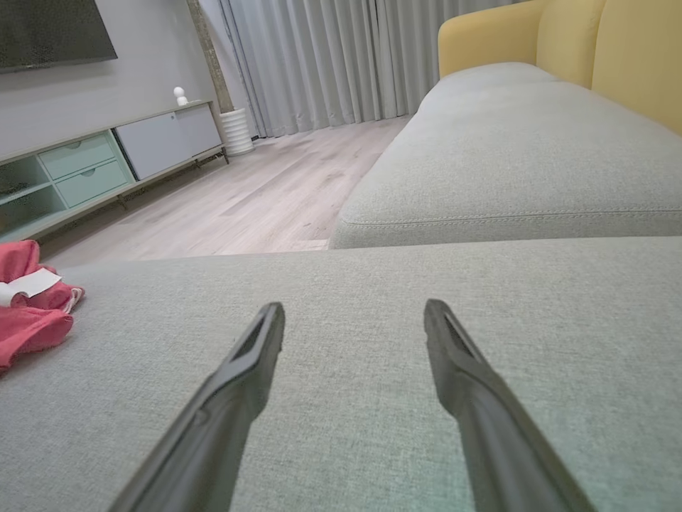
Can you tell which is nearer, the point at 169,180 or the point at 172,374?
the point at 172,374

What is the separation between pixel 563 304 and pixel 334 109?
3.602m

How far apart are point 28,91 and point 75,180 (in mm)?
632

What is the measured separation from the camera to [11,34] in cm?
182.0

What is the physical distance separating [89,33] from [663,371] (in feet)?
9.843

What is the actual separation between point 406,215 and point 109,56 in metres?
2.694

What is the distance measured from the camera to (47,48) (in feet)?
6.509

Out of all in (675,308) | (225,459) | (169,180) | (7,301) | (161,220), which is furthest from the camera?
(169,180)

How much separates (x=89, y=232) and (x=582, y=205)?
92.54 inches

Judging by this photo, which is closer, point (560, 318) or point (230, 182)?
point (560, 318)

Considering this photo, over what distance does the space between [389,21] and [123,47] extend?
2.036m

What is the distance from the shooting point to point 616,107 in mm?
713

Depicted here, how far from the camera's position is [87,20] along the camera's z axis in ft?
7.204

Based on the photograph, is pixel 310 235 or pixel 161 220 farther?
pixel 161 220

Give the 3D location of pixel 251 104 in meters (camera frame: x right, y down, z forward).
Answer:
(-0.909, -1.535, 3.724)

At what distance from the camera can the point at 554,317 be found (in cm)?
19.8

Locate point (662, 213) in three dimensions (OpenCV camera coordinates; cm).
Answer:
(37.1, -5.0, 39.1)

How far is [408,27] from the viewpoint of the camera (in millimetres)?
3020

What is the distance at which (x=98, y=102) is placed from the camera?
2.309 m

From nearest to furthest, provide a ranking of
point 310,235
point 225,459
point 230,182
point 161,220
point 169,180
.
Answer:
point 225,459 → point 310,235 → point 161,220 → point 230,182 → point 169,180

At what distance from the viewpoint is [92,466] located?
6.62 inches

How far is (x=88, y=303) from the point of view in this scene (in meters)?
0.347

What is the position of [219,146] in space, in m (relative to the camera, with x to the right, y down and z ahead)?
(-0.948, -0.854, 2.840)
